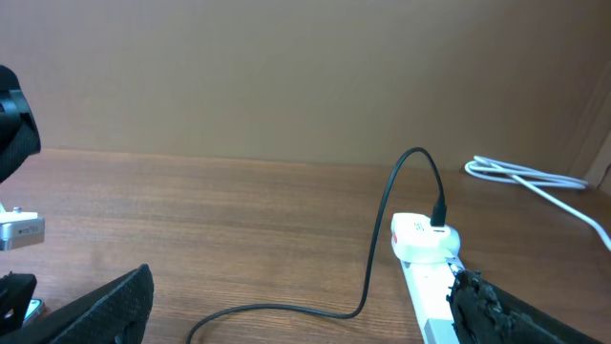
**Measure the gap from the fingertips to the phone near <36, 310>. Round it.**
Close to 34 cm.

